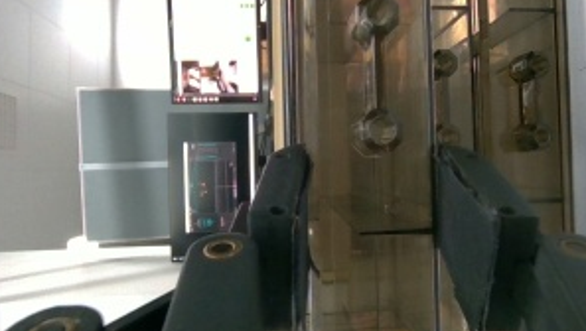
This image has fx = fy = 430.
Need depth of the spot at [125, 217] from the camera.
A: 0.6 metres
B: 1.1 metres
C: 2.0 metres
C: 2.0 metres
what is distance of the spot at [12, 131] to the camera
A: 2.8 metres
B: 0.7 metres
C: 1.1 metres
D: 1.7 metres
A: 2.8 metres
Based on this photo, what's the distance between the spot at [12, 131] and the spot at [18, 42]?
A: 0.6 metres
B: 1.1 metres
A: 0.6 metres
